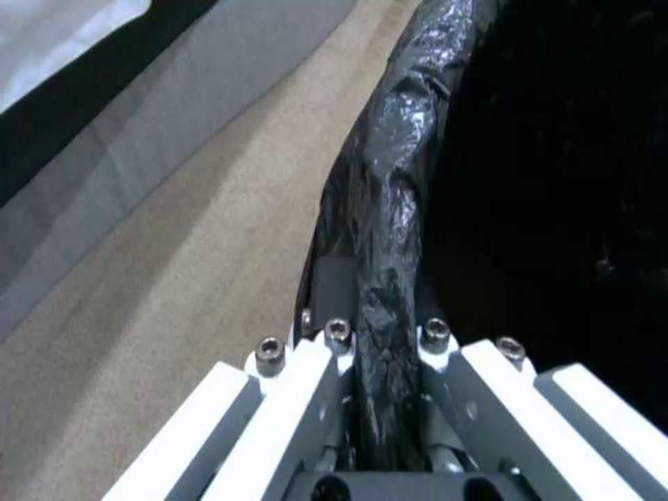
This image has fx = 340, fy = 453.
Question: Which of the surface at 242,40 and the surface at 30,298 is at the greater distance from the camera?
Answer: The surface at 242,40

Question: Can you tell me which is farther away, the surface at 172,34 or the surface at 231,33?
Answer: The surface at 231,33

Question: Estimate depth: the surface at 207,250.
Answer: Roughly 543 mm

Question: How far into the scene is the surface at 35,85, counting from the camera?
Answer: Roughly 281 mm

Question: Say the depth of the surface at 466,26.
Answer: Roughly 121 mm

